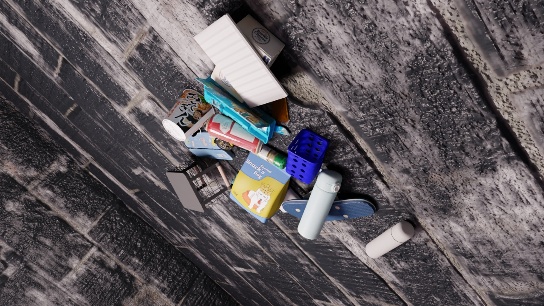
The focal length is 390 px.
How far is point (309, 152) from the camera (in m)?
0.979
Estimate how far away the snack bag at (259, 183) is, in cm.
123.8
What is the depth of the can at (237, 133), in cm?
111.8
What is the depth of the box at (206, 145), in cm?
136.7
